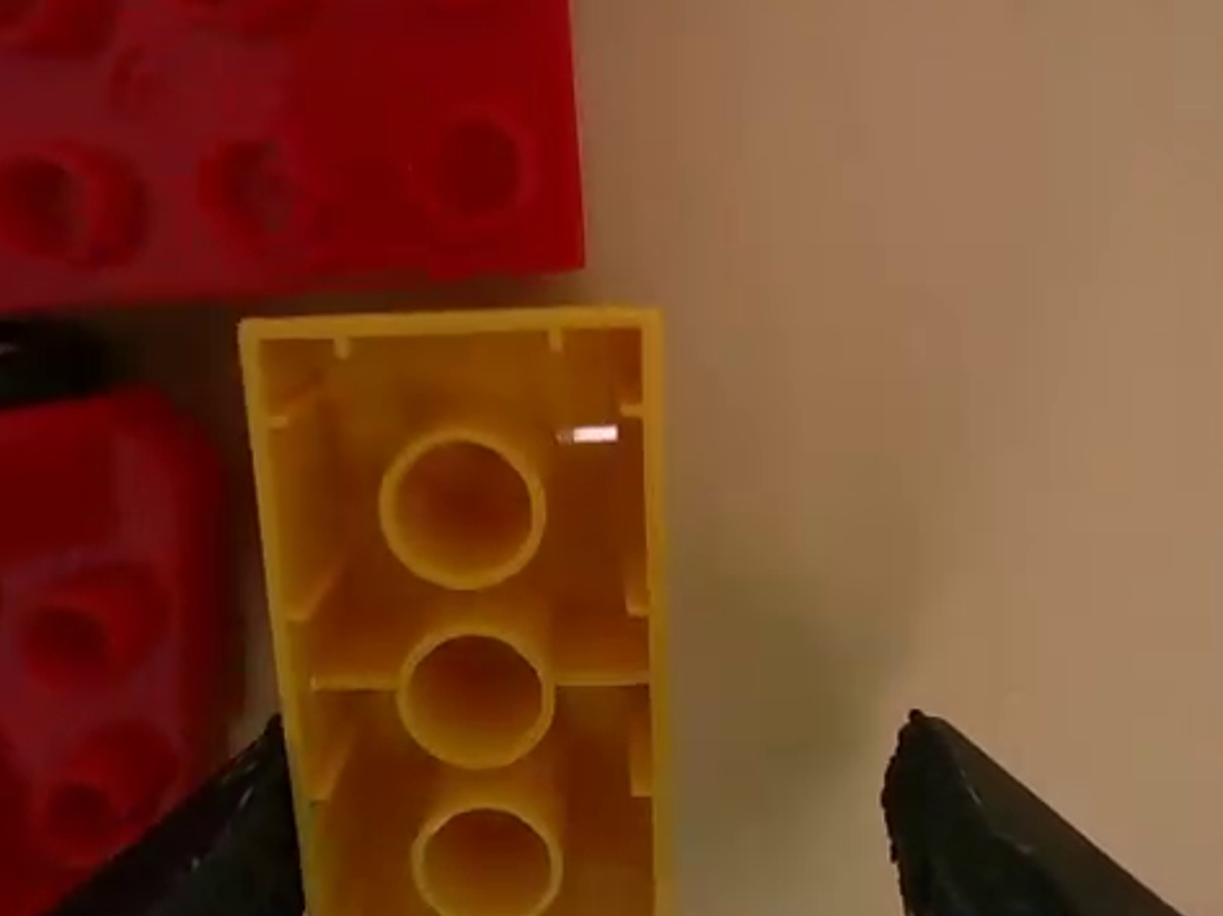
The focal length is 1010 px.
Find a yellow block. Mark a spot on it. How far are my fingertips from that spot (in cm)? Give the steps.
Where the fingertips would meet: pixel (580, 785), depth: about 9.5 cm
Yellow block: pixel (479, 684), depth: about 8.7 cm
Ahead = object depth - fingertip depth = 8.7 - 9.5 = -0.8 cm
Right of the fingertips: about -0.9 cm
Down from the fingertips: about -1.2 cm
Straight-line distance = sqrt(ahead^2 + right^2 + down^2) = sqrt((-0.8)^2 + (-0.9)^2 + (-1.2)^2) = 1.7 cm
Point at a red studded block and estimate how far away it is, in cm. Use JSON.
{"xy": [140, 76], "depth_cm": 7.6}
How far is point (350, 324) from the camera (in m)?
0.079
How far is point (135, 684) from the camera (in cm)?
8.7
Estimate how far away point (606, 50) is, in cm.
9.2
